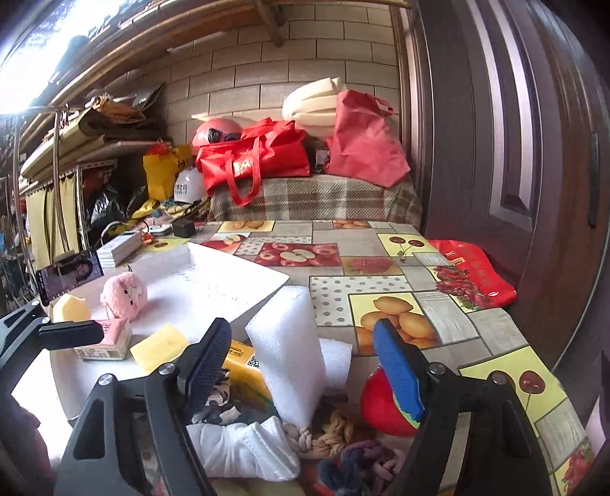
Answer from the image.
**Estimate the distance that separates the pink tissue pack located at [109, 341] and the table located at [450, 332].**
~38.5 cm

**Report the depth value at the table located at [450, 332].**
~23.2 cm

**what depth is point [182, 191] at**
~86.8 cm

